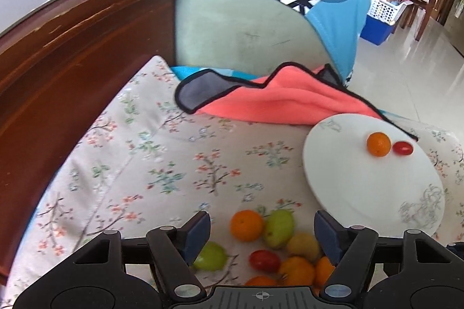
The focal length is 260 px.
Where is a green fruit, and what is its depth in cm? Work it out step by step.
Pixel: (279, 227)
Opposite edges: (274, 248), (283, 209)
Span in the image = √((283 − 274)² + (248 − 209)²) = 40 px
Actual span ≈ 3.6 cm
Depth = focal length × actual span / span in the image = 260 × 3.6 / 40 = 23.4 cm
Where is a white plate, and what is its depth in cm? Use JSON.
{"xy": [393, 193], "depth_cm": 28.6}
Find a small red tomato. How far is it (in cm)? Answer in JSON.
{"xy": [262, 260], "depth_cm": 20.5}
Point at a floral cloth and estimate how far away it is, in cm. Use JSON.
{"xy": [149, 163], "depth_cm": 27.0}
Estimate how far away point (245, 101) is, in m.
0.323
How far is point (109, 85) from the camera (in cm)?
26.8
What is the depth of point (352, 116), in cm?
35.3
